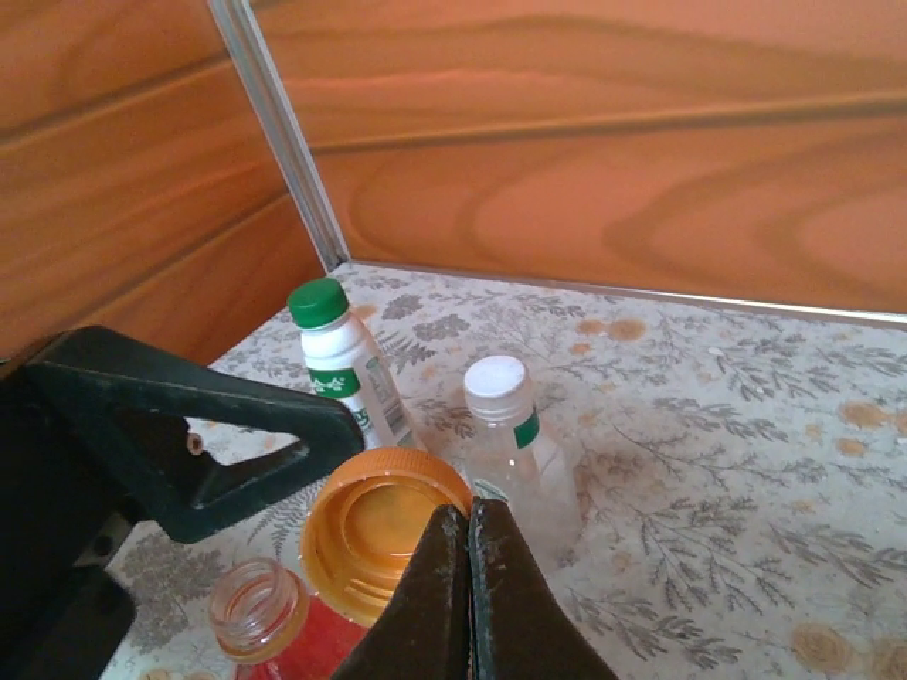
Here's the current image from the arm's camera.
[request] Suppose I mirror this picture across its horizontal axis. Would the red plastic bottle near [278, 631] then appear on the left or right?
[reply] left
[request] If the camera moved only as far as the red plastic bottle near [278, 631] is away, would it still fall short of the white bottle near [345, 361]?
[reply] yes
[request] To drag the red plastic bottle near [278, 631] away from the white cap near [499, 383], should I pull it rightward in the picture?
[reply] no
[request] In a top-to-bottom list of what's in the photo, would the white bottle near [345, 361] be placed after the red plastic bottle near [278, 631]?
[reply] no
[request] If you slide a card upward over the picture from the bottom, which of the red plastic bottle near [278, 631] or the white bottle near [345, 361] disappears sooner?
[reply] the red plastic bottle
